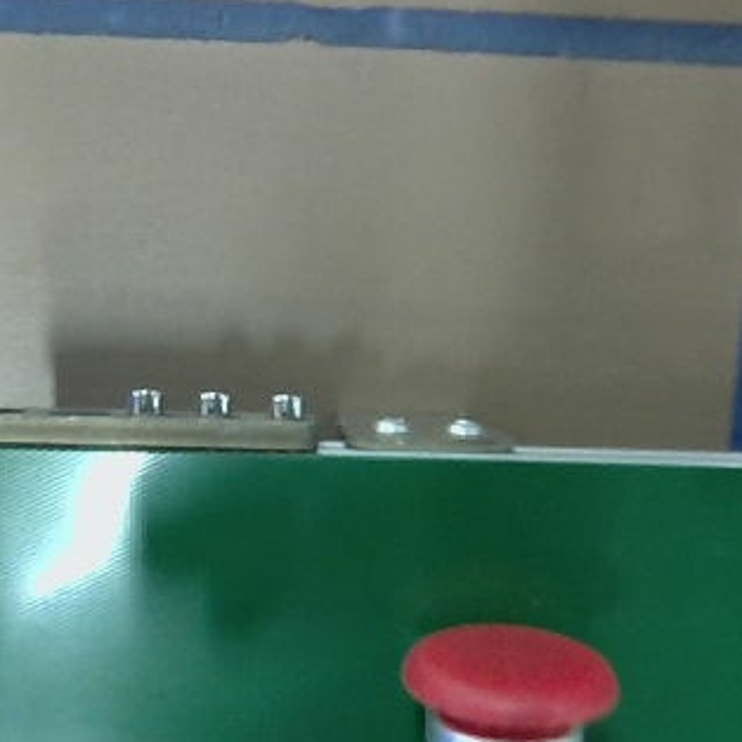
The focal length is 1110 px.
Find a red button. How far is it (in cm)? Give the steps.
Position in the image: (502, 681)
Edges: (402, 672), (617, 692)
Span in pixels = sqrt((617 - 402)^2 + (692 - 672)^2) = 216 px
True span: about 4.5 cm
Depth = focal length * true span / span in pixels = 1110 * 4.5 / 216 = 23.1 cm
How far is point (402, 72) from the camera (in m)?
0.273
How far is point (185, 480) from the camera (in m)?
0.231
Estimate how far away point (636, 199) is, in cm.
27.7
